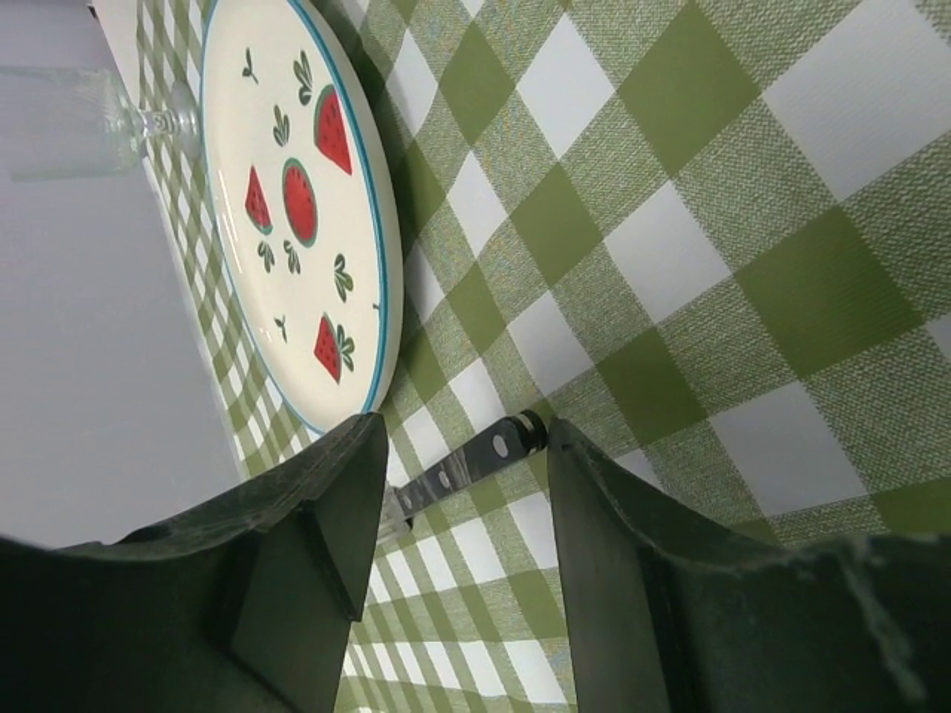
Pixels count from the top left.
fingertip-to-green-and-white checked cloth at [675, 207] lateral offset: 0.046 meters right.
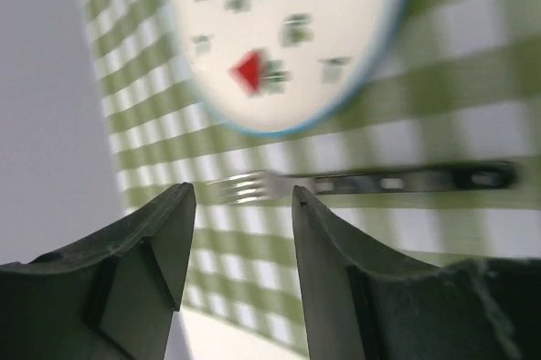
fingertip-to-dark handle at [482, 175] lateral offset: 0.112 meters right.
